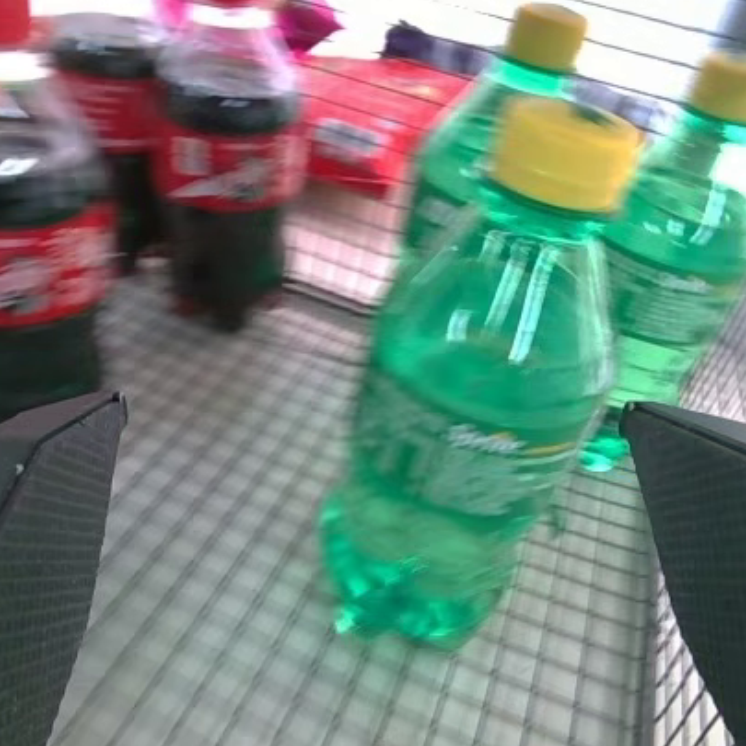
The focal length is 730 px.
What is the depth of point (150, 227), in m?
0.36
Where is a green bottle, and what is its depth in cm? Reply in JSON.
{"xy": [485, 384], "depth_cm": 16.4}
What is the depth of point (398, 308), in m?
0.18
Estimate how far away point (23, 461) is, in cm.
7.1
